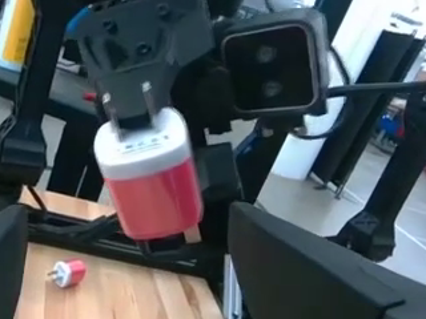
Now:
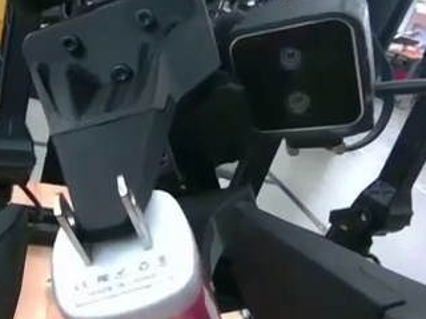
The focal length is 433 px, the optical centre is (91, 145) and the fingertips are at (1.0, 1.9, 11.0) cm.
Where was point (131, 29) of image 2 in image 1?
[152, 18]
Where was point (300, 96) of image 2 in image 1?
[271, 84]
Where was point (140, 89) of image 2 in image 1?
[155, 55]
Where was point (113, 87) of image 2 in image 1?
[137, 57]
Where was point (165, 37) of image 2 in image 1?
[176, 23]
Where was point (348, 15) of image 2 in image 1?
[306, 23]
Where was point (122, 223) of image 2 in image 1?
[144, 114]
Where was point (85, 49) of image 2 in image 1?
[118, 29]
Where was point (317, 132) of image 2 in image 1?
[283, 111]
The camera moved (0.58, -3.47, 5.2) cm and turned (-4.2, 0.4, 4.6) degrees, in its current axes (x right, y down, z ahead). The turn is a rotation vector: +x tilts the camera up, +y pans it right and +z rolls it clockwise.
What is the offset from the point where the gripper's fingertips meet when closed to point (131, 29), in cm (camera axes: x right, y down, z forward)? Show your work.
In image 1: (152, 18)
Lens distortion: small
Without the rotation = (152, 18) rotated by (4.2, -0.4, -4.6) degrees = (138, -22)
Parallax in y = -22 - 29 = -51 px
Pixels from centre = -22 - 145 = -167 px
Depth = (focal length × move down - pixels from centre × move ahead) / parallax = (433 × (-3.47) - (-167) × 5.2) / (-51) = (-1502.51 - (-868.4)) / (-51) = -634.11 / (-51) = 12.4 cm
Right of the camera = (x - centre x) × depth / focal length = (131 - 91) × 12.4 / 433 = 1.1 cm
Down from the camera = (y - centre y) × depth / focal length = (29 - 145) × 12.4 / 433 = -3.3 cm
From the fingertips = (right, down, depth) - fingertips = (1.1, -3.3, 12.4) - (1.0, 1.9, 11.0) = (0.1, -5.2, 1.4) cm
Would the fingertips close on that exact spot? no
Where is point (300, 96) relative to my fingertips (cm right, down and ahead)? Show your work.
In image 1: (271, 84)
Lens distortion: small
Without the rotation = (271, 84) rotated by (4.2, -0.4, -4.6) degrees = (263, 37)
Parallax in y = 37 - 96 = -59 px
Pixels from centre = 37 - 145 = -108 px
Depth = (focal length × move down - pixels from centre × move ahead) / parallax = (433 × (-3.47) - (-108) × 5.2) / (-59) = (-1502.51 - (-561.6)) / (-59) = -940.91 / (-59) = 15.9 cm
Right of the camera = (x - centre x) × depth / focal length = (300 - 91) × 15.9 / 433 = 7.7 cm
Down from the camera = (y - centre y) × depth / focal length = (96 - 145) × 15.9 / 433 = -1.8 cm
From the fingertips = (right, down, depth) - fingertips = (7.7, -1.8, 15.9) - (1.0, 1.9, 11.0) = (6.7, -3.7, 4.9) cm
Would the fingertips close on that exact spot? no
